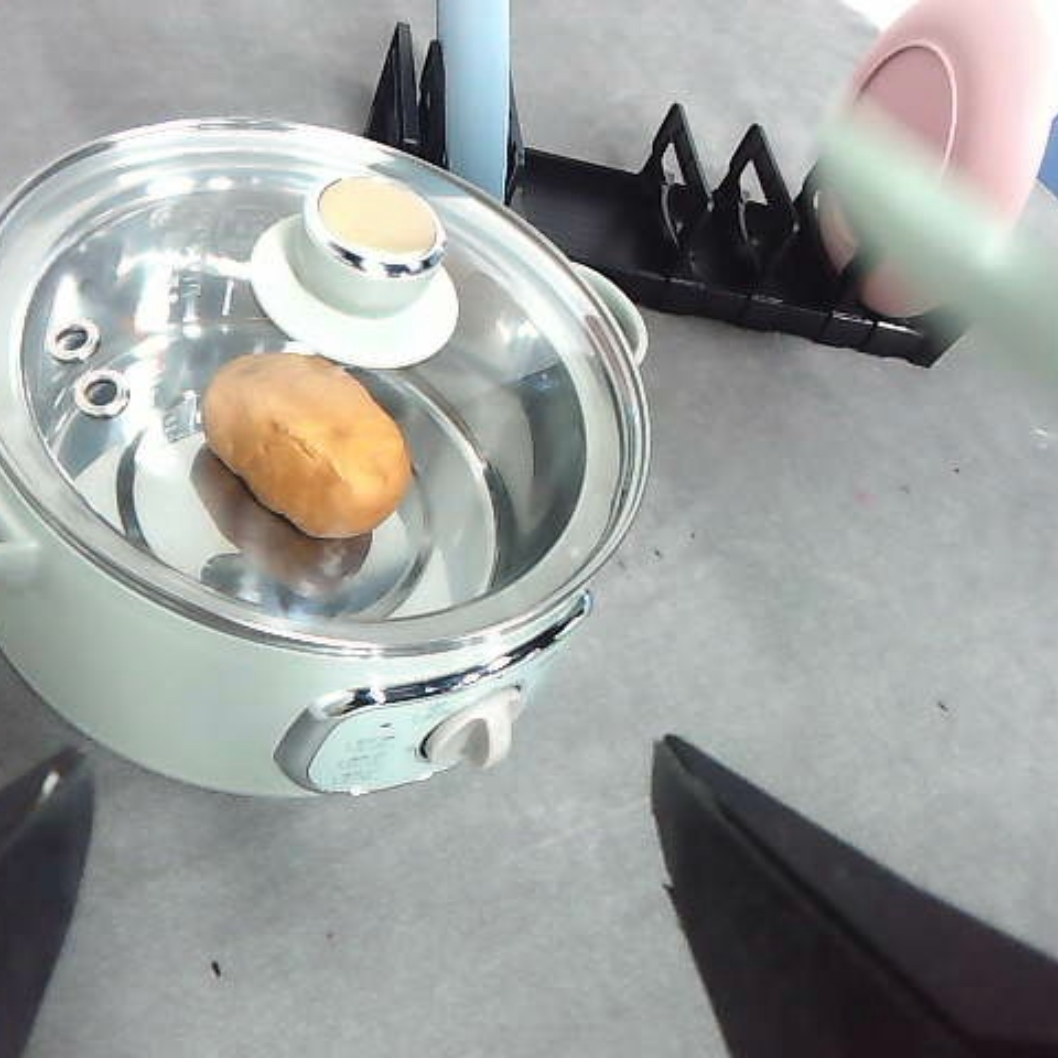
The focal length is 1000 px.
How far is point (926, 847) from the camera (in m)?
0.472
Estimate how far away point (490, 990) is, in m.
0.383
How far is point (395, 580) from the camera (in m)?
0.437
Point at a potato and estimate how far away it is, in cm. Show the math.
Location: (294, 424)
Edge pixels: (230, 363), (385, 517)
Size in the image = sqrt((385 - 230)**2 + (517 - 363)**2) = 218 px
Physical size ~ 9.0 cm
Distance from the camera = focal length * physical size / size in the image = 1000 * 9.0 / 218 = 41.3 cm
